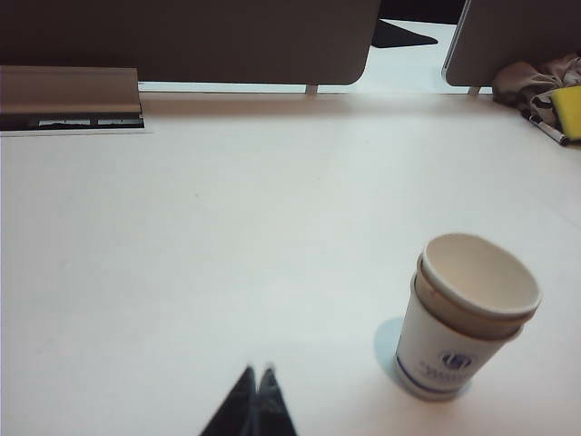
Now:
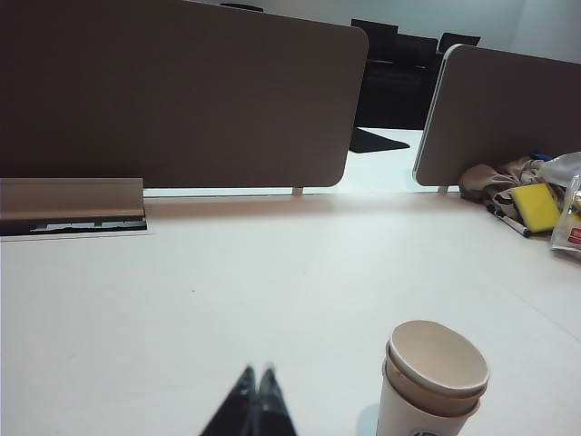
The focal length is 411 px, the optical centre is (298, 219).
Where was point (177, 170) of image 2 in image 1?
[176, 60]
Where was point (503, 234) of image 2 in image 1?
[539, 142]
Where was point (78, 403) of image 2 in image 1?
[73, 312]
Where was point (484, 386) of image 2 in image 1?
[533, 310]
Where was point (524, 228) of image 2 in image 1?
[561, 135]
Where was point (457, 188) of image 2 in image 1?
[489, 89]
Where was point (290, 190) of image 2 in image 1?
[304, 88]
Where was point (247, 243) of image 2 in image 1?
[256, 146]
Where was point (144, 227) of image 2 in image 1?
[141, 125]
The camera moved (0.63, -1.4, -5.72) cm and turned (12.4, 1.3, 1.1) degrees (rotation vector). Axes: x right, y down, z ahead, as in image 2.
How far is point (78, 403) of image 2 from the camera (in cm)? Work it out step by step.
Same point in image 1: (73, 312)
Lens distortion: small
Without the rotation = (73, 312) rotated by (-12.4, -1.3, -1.1) degrees = (45, 419)
Parallax in x = 45 - 78 = -33 px
Pixels from centre = 45 - 298 = -253 px
Depth = (focal length * move right - pixels from centre * move ahead) / parallax = (411 * 0.63 - (-253) * (-5.72)) / (-33) = (258.93 - 1447.16) / (-33) = -1188.23 / (-33) = 36.0 cm
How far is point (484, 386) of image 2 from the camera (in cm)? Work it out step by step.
Same point in image 1: (533, 310)
Lens distortion: small
Without the rotation = (533, 310) rotated by (-12.4, -1.3, -1.1) degrees = (540, 403)
Parallax in x = 540 - 484 = 56 px
Pixels from centre = 540 - 298 = 242 px
Depth = (focal length * move right - pixels from centre * move ahead) / parallax = (411 * 0.63 - 242 * (-5.72)) / 56 = (258.93 - (-1384.24)) / 56 = 1643.17 / 56 = 29.3 cm
